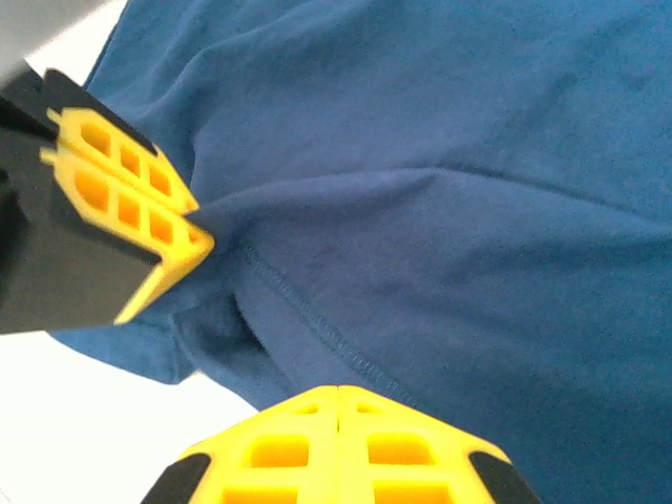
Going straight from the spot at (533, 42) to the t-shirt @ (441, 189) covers 9 centimeters.
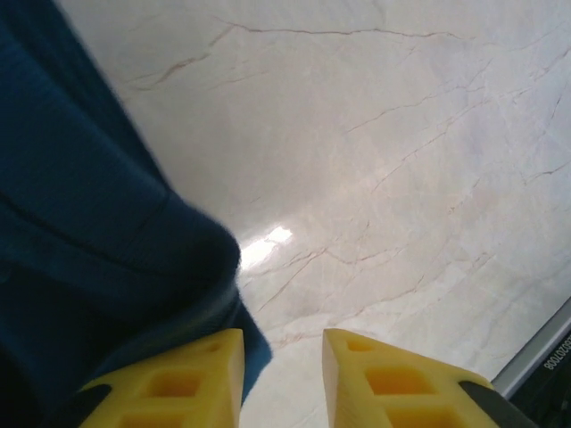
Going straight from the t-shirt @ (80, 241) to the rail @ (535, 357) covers 31 centimeters.
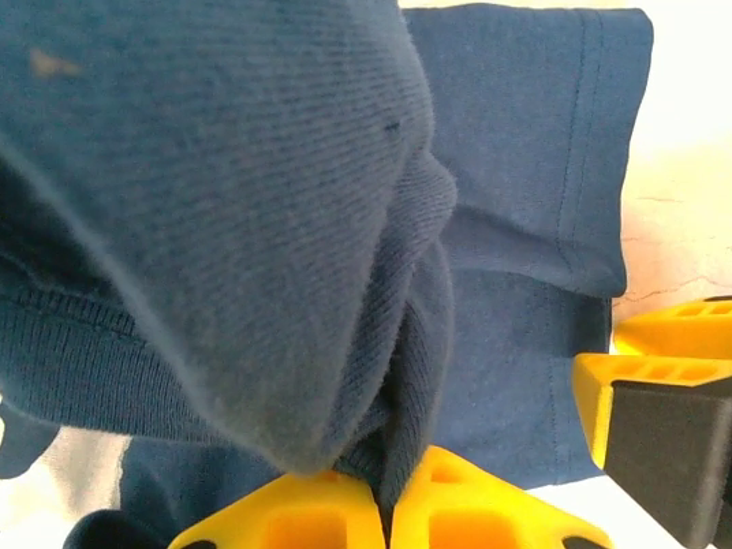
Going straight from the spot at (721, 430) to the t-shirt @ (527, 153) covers 10 centimeters.
